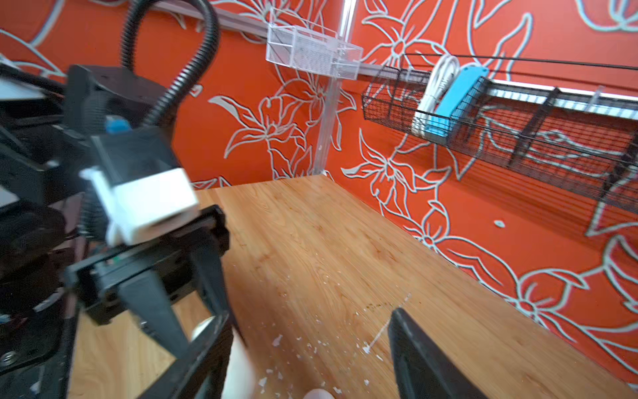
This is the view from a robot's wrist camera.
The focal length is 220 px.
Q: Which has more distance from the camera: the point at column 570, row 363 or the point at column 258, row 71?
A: Out of the point at column 258, row 71 and the point at column 570, row 363, the one further from the camera is the point at column 258, row 71.
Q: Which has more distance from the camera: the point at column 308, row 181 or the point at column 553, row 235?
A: Out of the point at column 553, row 235 and the point at column 308, row 181, the one further from the camera is the point at column 308, row 181.
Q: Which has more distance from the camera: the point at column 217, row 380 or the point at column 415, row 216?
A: Out of the point at column 415, row 216 and the point at column 217, row 380, the one further from the camera is the point at column 415, row 216.
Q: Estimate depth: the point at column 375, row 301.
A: The picture puts the point at column 375, row 301 at a depth of 43.2 cm.
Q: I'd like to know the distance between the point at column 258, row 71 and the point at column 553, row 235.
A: Measured in 3D, the distance from the point at column 258, row 71 to the point at column 553, row 235 is 81.1 cm.
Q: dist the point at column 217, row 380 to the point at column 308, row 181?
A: A straight line from the point at column 217, row 380 to the point at column 308, row 181 would be 78.5 cm long.
